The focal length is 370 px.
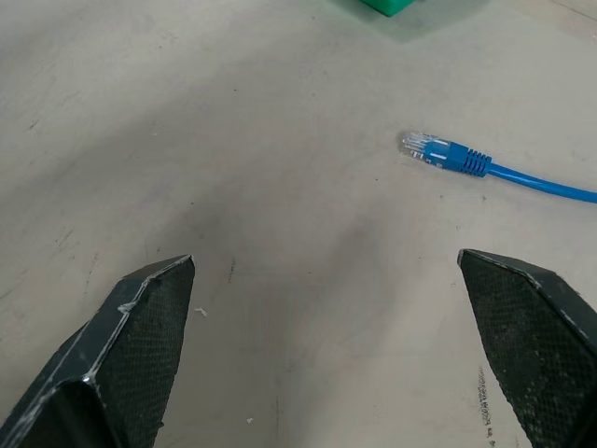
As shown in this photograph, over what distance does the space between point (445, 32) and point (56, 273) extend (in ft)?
0.754

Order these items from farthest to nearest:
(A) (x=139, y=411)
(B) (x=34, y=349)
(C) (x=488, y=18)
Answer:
(C) (x=488, y=18) > (B) (x=34, y=349) > (A) (x=139, y=411)

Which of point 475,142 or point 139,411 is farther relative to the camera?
point 475,142

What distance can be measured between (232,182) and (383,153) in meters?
0.068

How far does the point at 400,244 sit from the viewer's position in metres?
0.143

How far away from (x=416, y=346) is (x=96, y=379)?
0.325 ft

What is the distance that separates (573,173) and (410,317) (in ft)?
0.358

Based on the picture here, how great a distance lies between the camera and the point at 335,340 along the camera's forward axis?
0.405 feet

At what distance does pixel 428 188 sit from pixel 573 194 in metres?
0.063

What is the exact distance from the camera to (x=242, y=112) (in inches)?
6.66

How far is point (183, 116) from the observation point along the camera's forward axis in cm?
16.5

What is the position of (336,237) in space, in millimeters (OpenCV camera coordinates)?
(16, 5, 143)

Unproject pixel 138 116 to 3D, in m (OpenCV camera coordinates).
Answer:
(-0.069, -0.048, 0.163)

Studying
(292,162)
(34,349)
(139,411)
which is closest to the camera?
(139,411)

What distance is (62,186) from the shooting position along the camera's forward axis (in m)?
0.142

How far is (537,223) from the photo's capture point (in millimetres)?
151

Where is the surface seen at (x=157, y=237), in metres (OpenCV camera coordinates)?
(-0.050, 0.005, 0.135)

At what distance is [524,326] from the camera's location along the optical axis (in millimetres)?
74

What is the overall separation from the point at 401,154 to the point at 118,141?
0.402ft

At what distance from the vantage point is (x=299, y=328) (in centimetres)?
12.4

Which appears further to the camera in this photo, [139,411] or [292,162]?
[292,162]

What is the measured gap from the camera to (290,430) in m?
0.108

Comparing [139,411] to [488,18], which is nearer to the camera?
[139,411]
